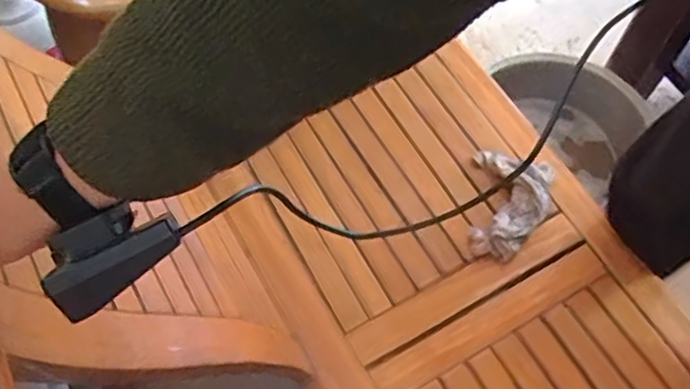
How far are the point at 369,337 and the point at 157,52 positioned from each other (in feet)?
2.271

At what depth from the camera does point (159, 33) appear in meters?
0.290

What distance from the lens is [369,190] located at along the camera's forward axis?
41.14 inches

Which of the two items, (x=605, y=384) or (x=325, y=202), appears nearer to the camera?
(x=605, y=384)

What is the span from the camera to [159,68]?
0.299m

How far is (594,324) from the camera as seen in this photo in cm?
92.7

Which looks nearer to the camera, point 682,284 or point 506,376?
point 506,376

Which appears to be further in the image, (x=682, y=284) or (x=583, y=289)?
(x=682, y=284)

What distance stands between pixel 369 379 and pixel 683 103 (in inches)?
20.49

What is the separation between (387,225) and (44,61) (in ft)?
1.889

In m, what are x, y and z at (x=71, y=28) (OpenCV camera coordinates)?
(-0.397, -0.241, 0.948)

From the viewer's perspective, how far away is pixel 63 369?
0.436m

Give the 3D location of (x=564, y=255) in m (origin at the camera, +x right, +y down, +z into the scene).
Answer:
(0.324, 0.090, 0.963)

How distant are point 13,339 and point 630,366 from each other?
2.642 ft

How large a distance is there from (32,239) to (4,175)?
0.037 m

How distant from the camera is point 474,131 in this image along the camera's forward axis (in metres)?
1.101

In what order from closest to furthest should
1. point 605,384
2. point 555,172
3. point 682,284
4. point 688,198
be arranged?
1. point 688,198
2. point 605,384
3. point 555,172
4. point 682,284

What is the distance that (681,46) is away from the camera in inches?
55.74

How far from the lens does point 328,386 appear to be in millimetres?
861

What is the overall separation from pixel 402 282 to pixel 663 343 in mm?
378

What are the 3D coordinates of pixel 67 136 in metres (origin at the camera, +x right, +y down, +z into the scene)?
(-0.133, -0.028, 0.314)

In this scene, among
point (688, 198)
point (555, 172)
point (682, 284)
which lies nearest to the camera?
point (688, 198)

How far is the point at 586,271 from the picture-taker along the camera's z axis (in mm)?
956
